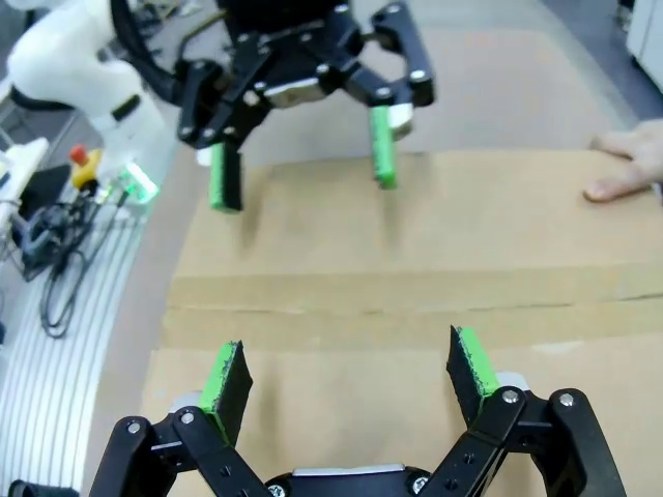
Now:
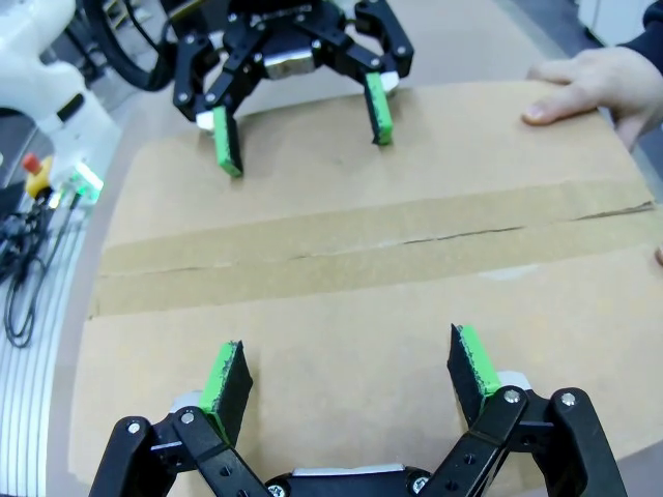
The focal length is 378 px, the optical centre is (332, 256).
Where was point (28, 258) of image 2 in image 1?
[69, 250]
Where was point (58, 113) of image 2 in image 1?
[113, 112]
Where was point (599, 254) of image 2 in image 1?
[636, 335]
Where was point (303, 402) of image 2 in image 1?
[370, 451]
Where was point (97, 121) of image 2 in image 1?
[152, 123]
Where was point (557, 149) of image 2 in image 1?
[612, 228]
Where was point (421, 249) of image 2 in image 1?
[485, 320]
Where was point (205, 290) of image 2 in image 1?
[282, 337]
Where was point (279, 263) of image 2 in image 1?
[355, 320]
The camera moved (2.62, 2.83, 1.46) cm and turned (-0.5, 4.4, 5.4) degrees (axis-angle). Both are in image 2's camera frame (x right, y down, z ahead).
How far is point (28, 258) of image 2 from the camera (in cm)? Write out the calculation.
In image 1: (69, 250)
Lens distortion: too large to triangulate
Depth by eye ≈ 56.6 cm
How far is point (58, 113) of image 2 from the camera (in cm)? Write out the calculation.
In image 1: (113, 112)
Lens distortion: too large to triangulate
Depth by eye ≈ 45.0 cm
